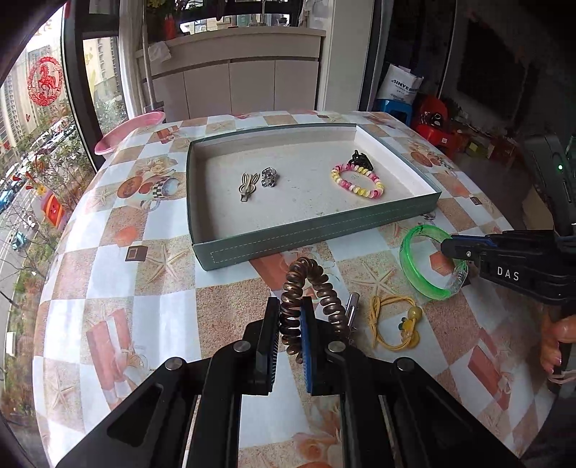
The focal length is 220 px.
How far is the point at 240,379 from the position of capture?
63mm

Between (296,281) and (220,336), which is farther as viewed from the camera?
(220,336)

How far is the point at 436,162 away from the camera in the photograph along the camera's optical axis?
0.351 meters

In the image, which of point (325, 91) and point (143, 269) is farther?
point (325, 91)

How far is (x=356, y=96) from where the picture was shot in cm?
119.6

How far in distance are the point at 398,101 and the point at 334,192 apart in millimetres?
1614

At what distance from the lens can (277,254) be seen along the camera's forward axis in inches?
7.98

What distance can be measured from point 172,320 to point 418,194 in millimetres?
324

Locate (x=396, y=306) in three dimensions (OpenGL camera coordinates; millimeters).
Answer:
(92, -52, -173)

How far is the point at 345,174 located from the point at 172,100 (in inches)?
54.94

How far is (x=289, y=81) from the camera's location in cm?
115.3

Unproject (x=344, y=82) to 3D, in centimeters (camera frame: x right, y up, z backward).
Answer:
(34.4, 104.8, -110.7)

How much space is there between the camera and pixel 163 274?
18.0 cm

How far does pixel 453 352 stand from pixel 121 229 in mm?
366

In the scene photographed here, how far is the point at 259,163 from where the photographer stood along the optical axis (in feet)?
0.963

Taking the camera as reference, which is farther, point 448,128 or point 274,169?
point 448,128

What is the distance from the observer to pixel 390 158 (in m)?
0.302
